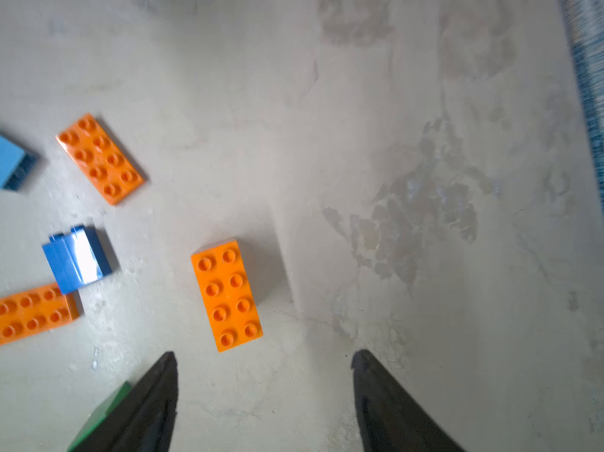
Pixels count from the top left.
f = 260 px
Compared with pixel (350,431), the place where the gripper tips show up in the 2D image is higher.
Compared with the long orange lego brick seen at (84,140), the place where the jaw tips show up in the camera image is lower.
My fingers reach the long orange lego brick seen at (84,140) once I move 14.5 centimetres to the left, 5.3 centimetres up and 14.5 centimetres forward.
